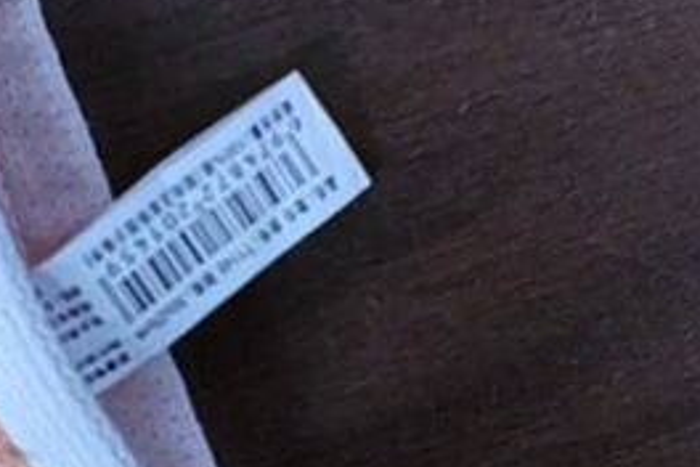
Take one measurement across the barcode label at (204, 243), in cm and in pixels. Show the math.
Physical span ≈ 1.6 cm
Edge pixels: (148, 173), (241, 289)
Apparent span = sqrt((241 - 148)^2 + (289 - 173)^2) = 149 px
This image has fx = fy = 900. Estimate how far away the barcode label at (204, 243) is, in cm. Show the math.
Distance = focal length * physical span / apparent span = 900 * 1.6 / 149 = 9.7 cm
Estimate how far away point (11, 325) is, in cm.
8.2
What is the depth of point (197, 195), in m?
0.093
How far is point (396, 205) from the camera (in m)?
0.099
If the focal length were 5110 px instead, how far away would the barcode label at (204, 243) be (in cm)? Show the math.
Distance = focal length * physical span / apparent span = 5110 * 1.6 / 149 = 54.9 cm
